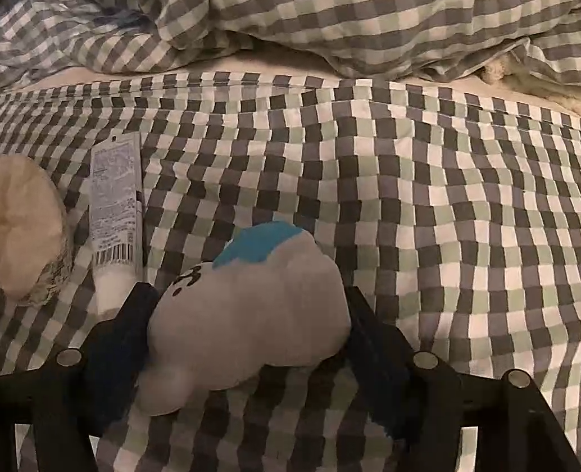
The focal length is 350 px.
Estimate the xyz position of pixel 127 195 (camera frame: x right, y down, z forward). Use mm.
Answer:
(-80, -19, 158)

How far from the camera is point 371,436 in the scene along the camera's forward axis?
0.344 ft

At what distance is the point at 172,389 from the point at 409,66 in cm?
19.1

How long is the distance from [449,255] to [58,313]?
0.176 meters

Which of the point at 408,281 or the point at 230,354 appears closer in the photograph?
the point at 230,354

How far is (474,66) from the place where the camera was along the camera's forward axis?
186mm

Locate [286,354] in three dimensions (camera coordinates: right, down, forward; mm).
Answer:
(-1, 34, 96)

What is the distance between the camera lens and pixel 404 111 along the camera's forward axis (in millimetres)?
158

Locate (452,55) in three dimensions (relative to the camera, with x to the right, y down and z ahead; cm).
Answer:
(9.8, -10.1, 16.7)

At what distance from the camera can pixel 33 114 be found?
0.677 feet

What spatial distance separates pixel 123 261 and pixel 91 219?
0.123ft

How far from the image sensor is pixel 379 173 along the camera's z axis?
0.153 metres

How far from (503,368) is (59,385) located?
146mm

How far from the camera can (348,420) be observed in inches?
4.28

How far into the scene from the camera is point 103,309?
126mm

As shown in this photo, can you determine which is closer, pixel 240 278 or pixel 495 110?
pixel 240 278

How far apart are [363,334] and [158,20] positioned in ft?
0.694

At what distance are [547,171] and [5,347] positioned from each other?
29.7 centimetres

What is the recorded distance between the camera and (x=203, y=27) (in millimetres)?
166

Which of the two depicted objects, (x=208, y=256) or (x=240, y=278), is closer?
(x=240, y=278)

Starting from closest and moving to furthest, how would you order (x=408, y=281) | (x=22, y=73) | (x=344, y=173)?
(x=408, y=281), (x=344, y=173), (x=22, y=73)

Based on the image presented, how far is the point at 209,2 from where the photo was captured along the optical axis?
15.0 cm

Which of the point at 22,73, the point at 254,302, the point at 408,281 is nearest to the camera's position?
the point at 254,302
